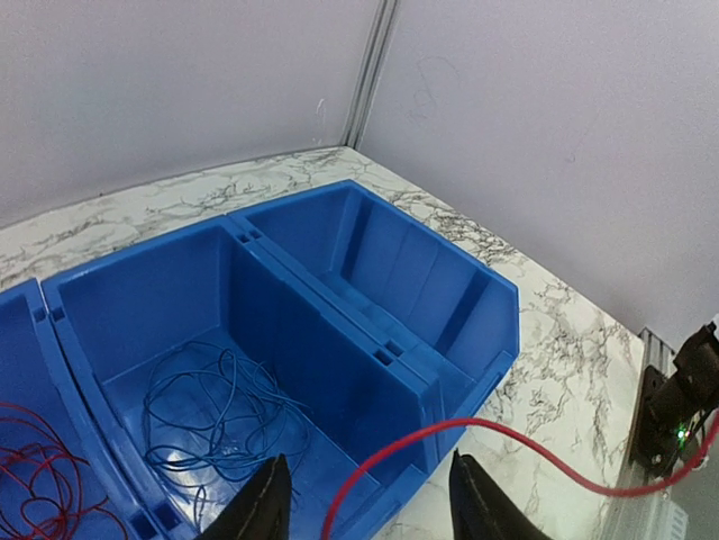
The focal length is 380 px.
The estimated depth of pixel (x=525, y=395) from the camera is 0.367 m.
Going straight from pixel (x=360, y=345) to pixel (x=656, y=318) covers 0.607 m.
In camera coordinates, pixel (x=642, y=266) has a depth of 0.529 m.
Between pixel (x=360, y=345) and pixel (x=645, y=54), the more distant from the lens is pixel (x=645, y=54).
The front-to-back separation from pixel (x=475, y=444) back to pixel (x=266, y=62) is 0.248 m.
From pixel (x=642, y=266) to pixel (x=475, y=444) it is 0.464 m.
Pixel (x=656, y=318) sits 0.534 m from the camera.
